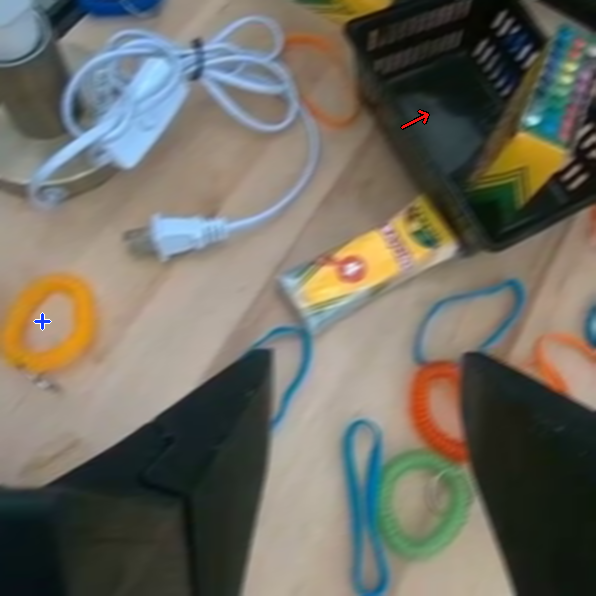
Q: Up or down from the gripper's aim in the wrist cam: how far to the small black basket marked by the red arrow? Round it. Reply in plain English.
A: Estimate: 2 cm up.
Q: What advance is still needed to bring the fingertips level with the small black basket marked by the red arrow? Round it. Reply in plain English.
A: About 30 cm.
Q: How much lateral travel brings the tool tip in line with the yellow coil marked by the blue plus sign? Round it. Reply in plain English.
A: Probably 16 cm left.
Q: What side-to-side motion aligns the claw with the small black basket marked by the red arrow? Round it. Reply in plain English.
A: About 6 cm right.
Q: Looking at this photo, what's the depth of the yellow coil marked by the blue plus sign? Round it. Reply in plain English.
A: Around 31 cm.
